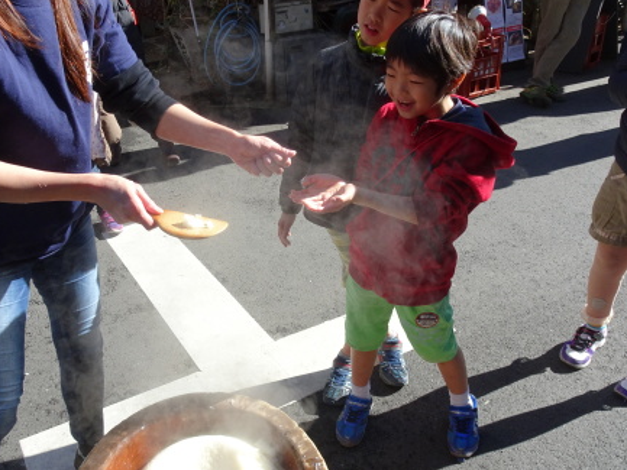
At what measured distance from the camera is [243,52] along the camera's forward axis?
6855 mm

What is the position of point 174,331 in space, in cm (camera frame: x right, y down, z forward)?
(-76, 53, 331)

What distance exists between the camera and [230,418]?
5.68ft

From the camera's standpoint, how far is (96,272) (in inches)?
81.0

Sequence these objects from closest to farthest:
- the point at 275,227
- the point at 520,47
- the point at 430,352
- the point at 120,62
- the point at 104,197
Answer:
1. the point at 104,197
2. the point at 120,62
3. the point at 430,352
4. the point at 275,227
5. the point at 520,47

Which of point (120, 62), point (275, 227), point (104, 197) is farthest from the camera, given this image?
point (275, 227)

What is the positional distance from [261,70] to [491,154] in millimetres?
5291

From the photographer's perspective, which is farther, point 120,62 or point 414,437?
point 414,437

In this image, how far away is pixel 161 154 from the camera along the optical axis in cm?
550

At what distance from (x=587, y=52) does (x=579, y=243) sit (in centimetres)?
415

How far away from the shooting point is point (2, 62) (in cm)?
146

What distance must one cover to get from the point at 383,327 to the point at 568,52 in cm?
570

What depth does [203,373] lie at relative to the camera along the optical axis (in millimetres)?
3020

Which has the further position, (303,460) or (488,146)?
(488,146)

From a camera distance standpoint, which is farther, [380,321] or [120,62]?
[380,321]

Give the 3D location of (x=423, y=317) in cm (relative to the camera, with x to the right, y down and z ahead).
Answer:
(40, 30, 227)

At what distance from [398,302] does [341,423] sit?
74 cm

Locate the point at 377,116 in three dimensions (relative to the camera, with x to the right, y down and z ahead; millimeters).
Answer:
(226, -426, 2243)

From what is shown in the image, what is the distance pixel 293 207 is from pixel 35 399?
1.57m

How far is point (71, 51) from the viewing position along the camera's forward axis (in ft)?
5.43

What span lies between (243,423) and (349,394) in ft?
3.78

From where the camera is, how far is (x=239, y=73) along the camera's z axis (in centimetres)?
679

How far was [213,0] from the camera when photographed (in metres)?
7.04
